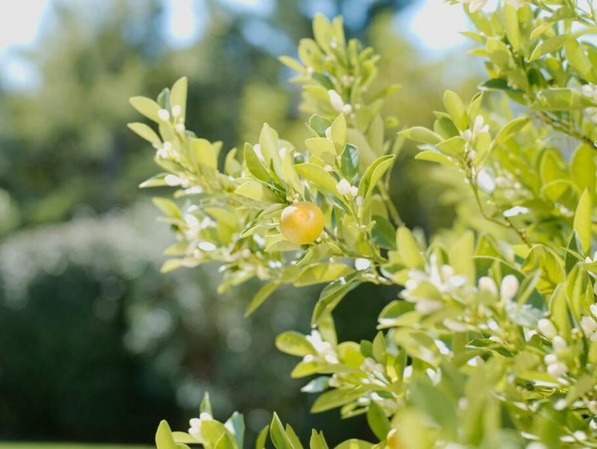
| the round yellow-orange fruit at pixel (301, 222) est. width (centimetres) | 3 |
| length of the green leaf at pixel (584, 221) (centimetres) | 5 |
| line length the round yellow-orange fruit at pixel (301, 222) to the green leaf at pixel (584, 221) (centimetres) | 22 |
| camera-to-green leaf at pixel (584, 221) distance (centimetres) | 77 |
